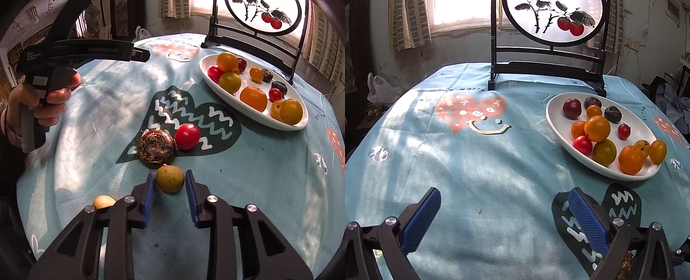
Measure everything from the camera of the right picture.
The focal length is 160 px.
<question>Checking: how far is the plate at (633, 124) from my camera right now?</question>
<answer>Roughly 30.8 cm.</answer>
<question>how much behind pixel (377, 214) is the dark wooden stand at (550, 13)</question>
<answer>Roughly 20.6 cm.</answer>
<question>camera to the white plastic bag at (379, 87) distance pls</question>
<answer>Roughly 68.9 cm.</answer>
